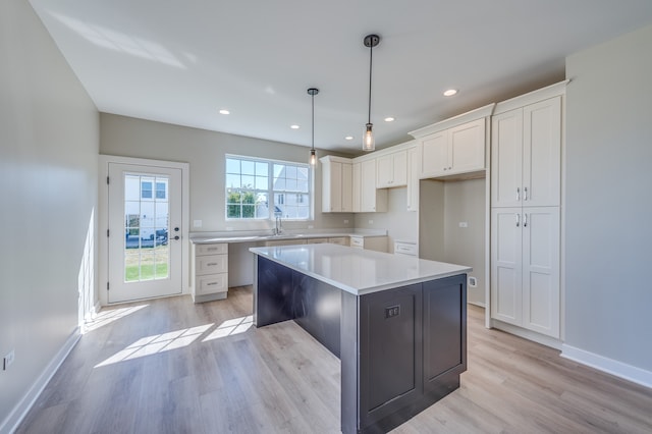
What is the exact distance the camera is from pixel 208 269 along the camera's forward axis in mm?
3877

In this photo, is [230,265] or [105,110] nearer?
[105,110]

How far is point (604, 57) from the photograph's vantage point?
86.0 inches

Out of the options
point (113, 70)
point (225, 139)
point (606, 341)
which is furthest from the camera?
point (225, 139)

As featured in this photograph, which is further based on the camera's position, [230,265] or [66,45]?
[230,265]

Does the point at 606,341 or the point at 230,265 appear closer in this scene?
the point at 606,341

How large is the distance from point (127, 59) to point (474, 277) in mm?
4659

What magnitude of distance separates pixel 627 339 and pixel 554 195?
124cm

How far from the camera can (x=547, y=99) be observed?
2.54 m

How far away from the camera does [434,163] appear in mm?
3533

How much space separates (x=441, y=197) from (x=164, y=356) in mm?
3889

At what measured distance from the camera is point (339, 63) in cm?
246

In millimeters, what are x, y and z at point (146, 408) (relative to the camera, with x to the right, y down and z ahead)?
(-1170, 1243, 1752)

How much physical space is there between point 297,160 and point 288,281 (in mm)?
2861

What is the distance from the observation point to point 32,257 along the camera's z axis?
1836mm

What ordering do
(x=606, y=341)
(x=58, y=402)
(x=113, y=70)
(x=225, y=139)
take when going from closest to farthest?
(x=58, y=402) → (x=606, y=341) → (x=113, y=70) → (x=225, y=139)

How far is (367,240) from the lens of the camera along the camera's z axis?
4840 millimetres

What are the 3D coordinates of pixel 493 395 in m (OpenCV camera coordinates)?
(1.17, 1.25, 1.88)

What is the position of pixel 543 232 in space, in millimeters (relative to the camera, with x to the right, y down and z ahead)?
(2094, 152, 2592)

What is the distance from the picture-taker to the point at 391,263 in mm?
2123

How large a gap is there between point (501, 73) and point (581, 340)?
2508 millimetres

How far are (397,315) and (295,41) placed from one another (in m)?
2.18

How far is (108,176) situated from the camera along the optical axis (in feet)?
12.0
